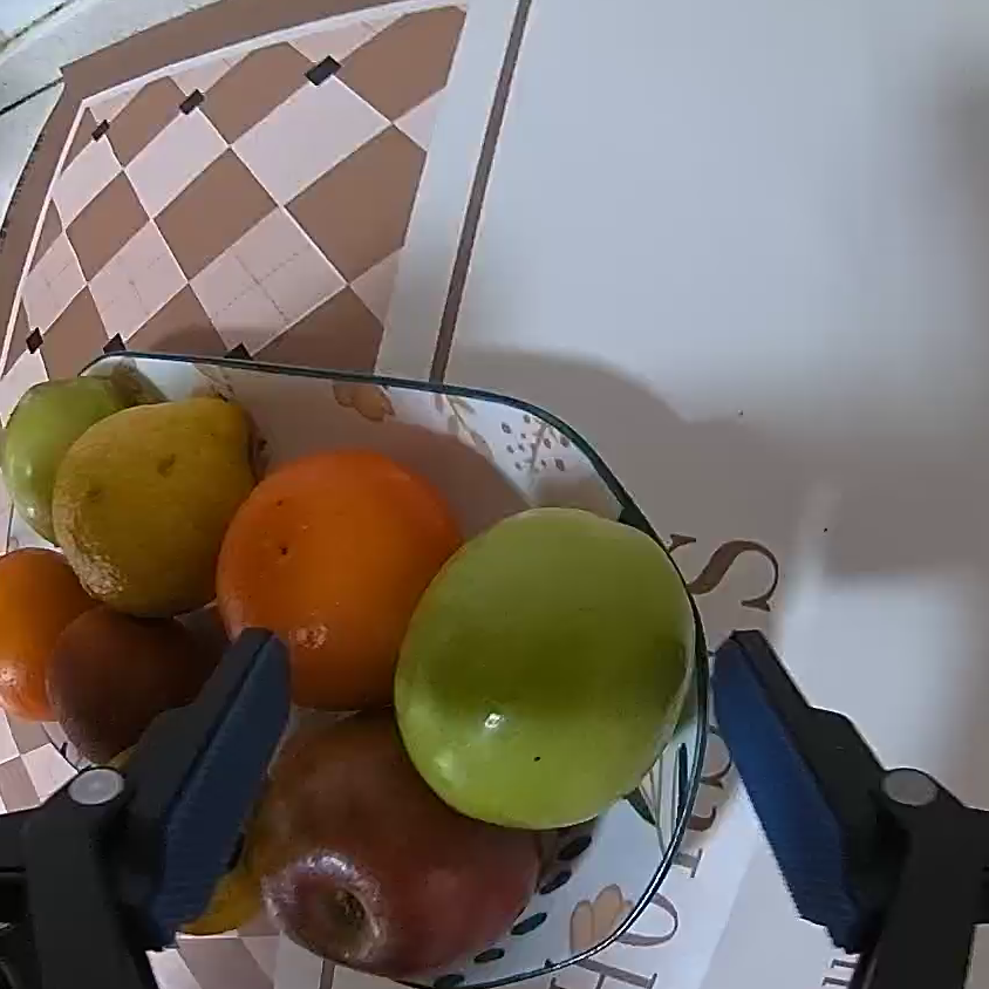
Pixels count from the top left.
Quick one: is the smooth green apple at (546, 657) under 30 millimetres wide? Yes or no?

No.

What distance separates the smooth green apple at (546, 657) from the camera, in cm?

About 10.6 centimetres.

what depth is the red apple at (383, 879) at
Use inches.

About 4.7 inches.

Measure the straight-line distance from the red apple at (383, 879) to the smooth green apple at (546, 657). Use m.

About 0.060 metres.

